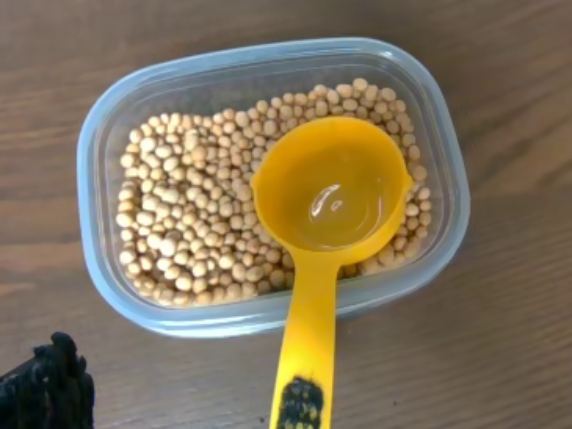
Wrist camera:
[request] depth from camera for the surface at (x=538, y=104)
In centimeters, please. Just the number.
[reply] 30.1
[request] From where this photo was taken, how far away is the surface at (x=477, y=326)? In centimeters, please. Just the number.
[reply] 27.1
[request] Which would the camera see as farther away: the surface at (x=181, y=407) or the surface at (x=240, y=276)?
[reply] surface at (x=181, y=407)
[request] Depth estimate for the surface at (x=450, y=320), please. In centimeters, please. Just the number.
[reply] 27.1
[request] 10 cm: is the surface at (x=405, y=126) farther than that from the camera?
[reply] yes
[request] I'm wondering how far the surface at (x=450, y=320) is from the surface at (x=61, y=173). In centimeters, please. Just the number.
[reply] 22.8
